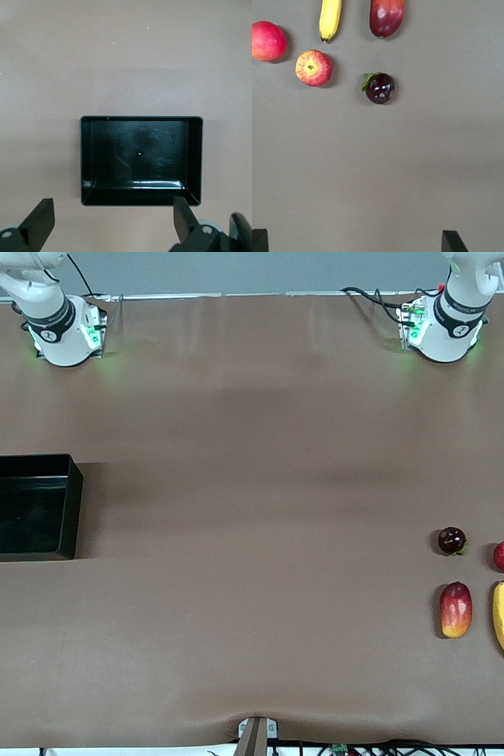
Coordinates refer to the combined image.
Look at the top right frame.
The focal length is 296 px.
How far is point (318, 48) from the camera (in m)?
0.610
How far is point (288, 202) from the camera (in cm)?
67.1
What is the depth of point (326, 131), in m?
0.639
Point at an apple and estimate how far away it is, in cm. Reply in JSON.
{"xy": [314, 67], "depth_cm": 55.4}
